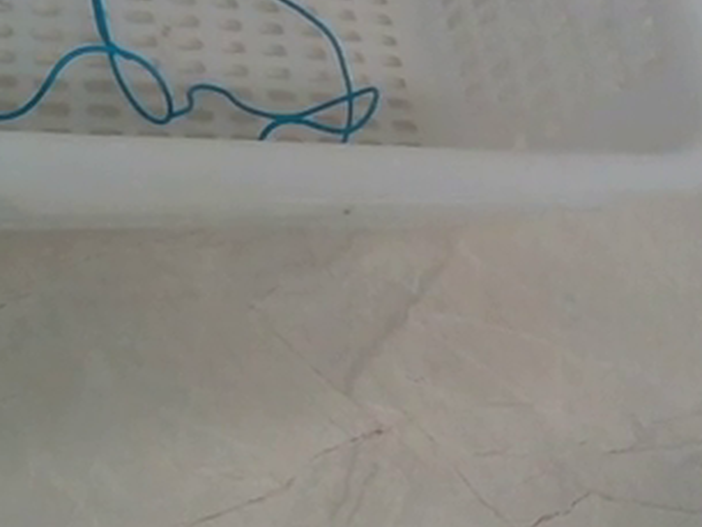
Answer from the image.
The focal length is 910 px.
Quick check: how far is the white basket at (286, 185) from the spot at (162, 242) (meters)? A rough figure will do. 0.11 m
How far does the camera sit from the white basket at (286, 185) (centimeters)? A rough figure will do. 19 cm
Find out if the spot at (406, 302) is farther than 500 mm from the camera nope
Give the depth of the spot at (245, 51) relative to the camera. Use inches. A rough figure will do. 13 in
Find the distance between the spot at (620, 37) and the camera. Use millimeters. 287 mm
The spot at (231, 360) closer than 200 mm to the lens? nope
